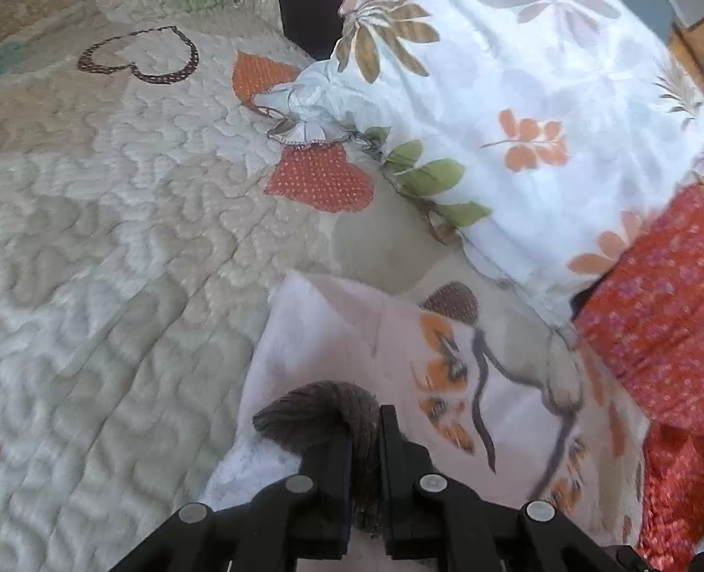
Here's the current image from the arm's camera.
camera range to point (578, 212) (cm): 28.8
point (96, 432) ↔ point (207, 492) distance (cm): 5.7
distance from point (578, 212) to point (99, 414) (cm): 40.2
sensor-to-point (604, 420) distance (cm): 37.4
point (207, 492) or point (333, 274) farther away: point (333, 274)
